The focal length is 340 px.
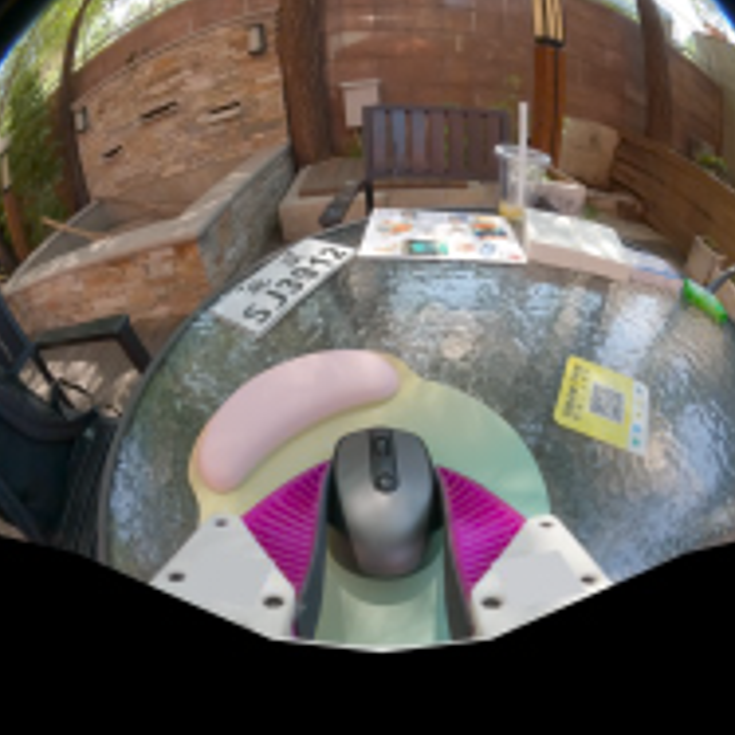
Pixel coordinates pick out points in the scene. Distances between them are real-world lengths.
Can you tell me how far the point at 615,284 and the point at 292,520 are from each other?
1.457ft

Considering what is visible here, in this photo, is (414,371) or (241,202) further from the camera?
(241,202)

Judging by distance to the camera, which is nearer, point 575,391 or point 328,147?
point 575,391

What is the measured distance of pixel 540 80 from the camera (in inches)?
51.08

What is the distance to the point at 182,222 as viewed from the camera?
1.372 meters

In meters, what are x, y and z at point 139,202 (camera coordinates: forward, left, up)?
(2.788, 2.522, 1.722)

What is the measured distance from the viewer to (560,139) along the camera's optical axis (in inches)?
60.43

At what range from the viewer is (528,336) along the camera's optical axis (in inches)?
11.71

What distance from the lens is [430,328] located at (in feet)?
1.028

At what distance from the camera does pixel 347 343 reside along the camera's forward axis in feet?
1.006

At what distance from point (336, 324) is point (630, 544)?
317mm

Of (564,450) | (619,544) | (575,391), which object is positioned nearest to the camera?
(619,544)

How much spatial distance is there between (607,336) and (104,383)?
192.9 cm

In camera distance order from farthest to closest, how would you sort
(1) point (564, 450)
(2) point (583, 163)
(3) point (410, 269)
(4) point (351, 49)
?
(2) point (583, 163)
(4) point (351, 49)
(3) point (410, 269)
(1) point (564, 450)

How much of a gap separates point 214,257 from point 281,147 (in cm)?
157.4

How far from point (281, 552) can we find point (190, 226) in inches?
63.08

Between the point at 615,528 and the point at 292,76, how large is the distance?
314.4cm

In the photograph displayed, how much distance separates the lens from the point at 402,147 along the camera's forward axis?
943mm

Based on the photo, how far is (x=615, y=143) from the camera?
2207mm

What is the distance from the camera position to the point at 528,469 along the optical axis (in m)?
0.208

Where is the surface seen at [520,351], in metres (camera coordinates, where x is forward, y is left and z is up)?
(0.285, -0.136, 0.012)

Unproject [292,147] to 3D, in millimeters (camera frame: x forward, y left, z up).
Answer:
(2497, 675, 1892)

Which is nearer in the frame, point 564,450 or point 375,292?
point 564,450
